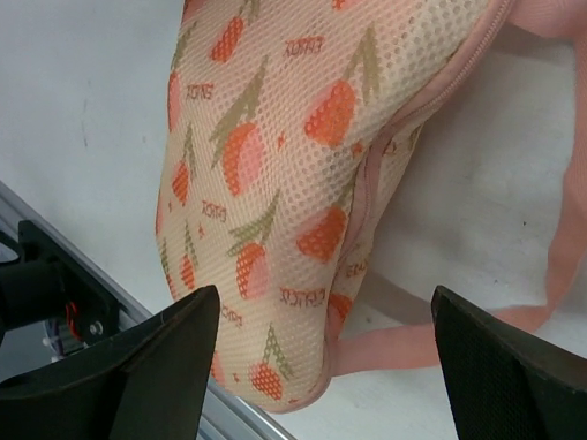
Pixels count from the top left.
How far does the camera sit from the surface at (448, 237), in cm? Roughly 21.2 centimeters.
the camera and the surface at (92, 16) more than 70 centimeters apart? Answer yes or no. No.
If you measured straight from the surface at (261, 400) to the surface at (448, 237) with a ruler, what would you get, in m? Roughly 0.116 meters.
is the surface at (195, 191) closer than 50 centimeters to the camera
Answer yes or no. Yes.
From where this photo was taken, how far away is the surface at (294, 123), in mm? Roughly 170 millimeters.
